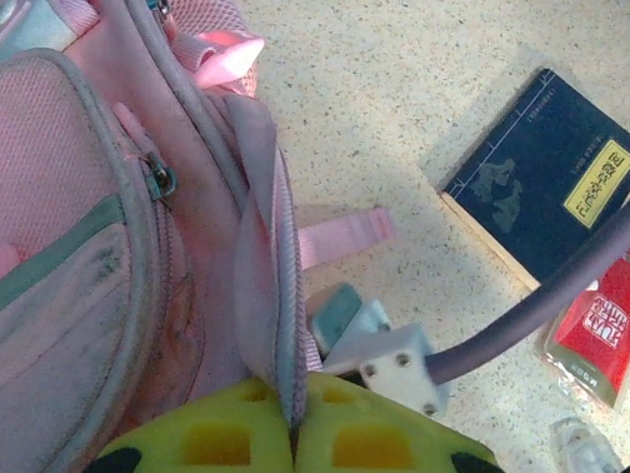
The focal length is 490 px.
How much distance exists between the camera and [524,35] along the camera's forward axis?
474 mm

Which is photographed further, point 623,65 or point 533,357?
point 623,65

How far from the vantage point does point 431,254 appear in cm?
38.8

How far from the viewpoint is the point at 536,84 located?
0.455m

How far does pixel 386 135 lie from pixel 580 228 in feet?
0.611

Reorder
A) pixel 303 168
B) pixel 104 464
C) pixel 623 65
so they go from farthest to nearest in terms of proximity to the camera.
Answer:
pixel 623 65 > pixel 303 168 > pixel 104 464

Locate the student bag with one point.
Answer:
(39, 234)

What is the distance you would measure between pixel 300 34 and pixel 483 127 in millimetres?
178

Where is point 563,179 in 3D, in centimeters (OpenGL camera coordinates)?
(21.6, 5.0, -43.4)

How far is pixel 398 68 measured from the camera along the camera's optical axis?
1.358 feet

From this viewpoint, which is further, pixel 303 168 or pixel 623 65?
pixel 623 65

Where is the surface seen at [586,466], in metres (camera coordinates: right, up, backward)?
(0.204, -0.172, -0.380)

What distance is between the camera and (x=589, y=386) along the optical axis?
15.87 inches

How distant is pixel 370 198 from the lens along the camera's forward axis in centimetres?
37.9

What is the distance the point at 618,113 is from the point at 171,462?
1.835 feet

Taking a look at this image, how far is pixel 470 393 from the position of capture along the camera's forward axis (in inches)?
14.75

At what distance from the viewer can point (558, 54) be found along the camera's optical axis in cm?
48.4

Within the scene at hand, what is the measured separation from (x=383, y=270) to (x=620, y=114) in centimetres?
31.9
